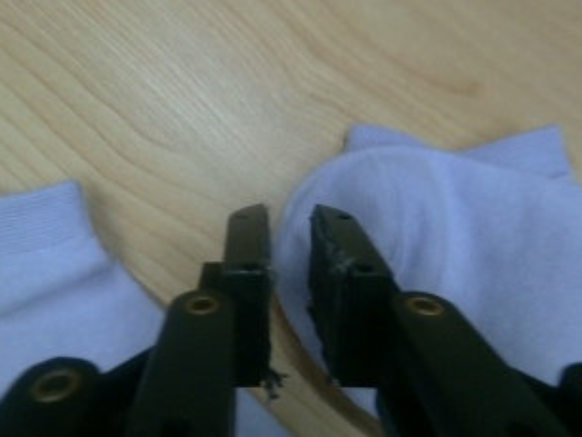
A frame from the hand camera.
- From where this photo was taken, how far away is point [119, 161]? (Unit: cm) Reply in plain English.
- I'd estimate 13.1 centimetres.
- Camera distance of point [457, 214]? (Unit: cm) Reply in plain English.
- The depth is 12.1 centimetres.
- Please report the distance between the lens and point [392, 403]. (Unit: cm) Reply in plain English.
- Close to 7.1 centimetres.
